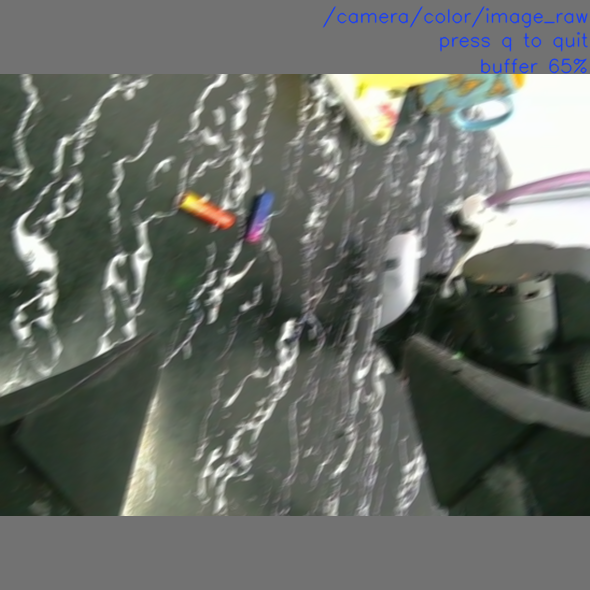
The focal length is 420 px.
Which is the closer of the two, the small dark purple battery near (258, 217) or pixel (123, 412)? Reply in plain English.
Pixel (123, 412) is closer to the camera.
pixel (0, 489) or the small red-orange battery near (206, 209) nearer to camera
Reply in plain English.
It's pixel (0, 489).
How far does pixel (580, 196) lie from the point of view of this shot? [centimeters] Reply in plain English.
About 87.2 cm.
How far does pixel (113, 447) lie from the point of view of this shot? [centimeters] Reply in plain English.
11.0 cm, roughly.
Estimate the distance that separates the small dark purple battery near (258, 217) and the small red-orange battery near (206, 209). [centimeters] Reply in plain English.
It comes to 5.3 cm.
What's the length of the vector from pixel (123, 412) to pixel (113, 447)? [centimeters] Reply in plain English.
They're about 1.0 cm apart.
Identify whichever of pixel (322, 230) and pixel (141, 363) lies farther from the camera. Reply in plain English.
That's pixel (322, 230).
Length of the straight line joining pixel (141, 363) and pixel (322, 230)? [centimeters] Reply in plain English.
It's about 30.6 cm.
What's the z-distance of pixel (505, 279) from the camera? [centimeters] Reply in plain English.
Maybe 22.7 cm.
